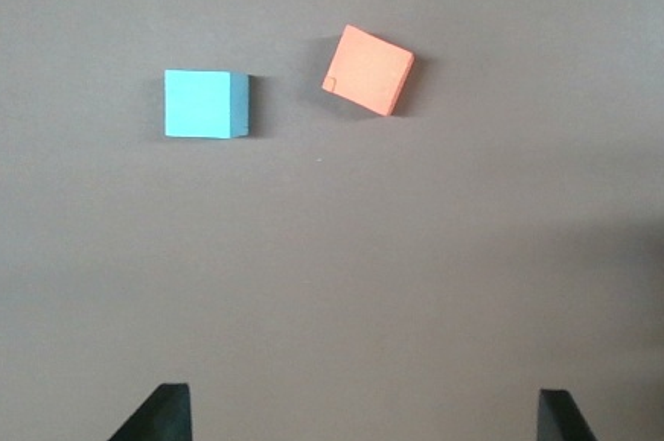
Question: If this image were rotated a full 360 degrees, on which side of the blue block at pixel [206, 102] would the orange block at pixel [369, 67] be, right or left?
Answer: right

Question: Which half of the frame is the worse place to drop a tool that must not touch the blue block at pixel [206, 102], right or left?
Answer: left

